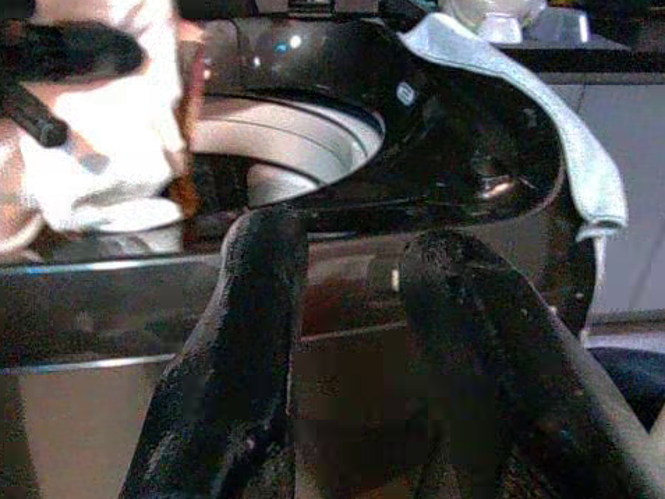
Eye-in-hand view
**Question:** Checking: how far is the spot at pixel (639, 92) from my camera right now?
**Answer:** 34.8 in

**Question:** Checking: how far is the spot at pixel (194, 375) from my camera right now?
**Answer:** 2.5 in

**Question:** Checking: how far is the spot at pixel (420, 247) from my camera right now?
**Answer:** 3.7 in

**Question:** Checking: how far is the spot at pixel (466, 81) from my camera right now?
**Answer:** 15.5 in

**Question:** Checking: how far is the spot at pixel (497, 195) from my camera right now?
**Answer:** 12.4 in

